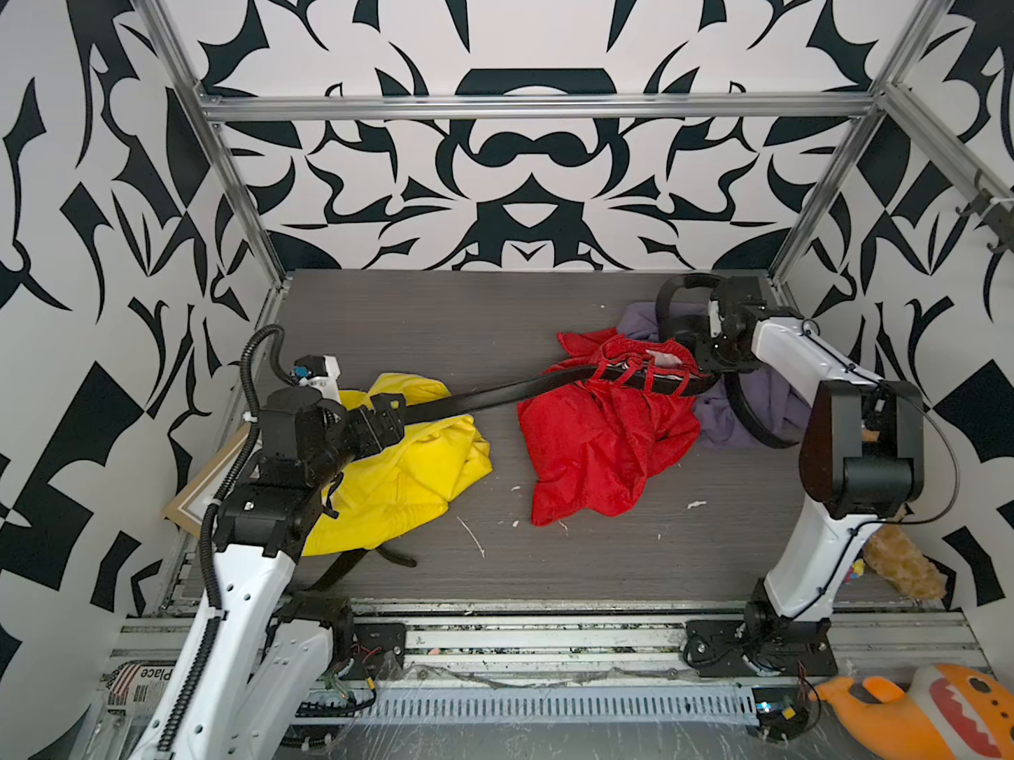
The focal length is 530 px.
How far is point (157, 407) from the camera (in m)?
0.862
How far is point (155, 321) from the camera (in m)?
0.852
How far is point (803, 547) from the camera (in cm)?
60.6
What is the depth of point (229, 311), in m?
1.091
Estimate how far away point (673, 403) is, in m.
0.907
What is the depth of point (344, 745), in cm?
68.8
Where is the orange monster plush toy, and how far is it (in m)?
(947, 710), 0.648 m
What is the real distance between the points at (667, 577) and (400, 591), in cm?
41.3
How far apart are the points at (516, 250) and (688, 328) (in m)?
0.460
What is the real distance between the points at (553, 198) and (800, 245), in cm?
56.2
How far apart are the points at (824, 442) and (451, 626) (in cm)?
57.6
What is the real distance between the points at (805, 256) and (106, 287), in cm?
131.1
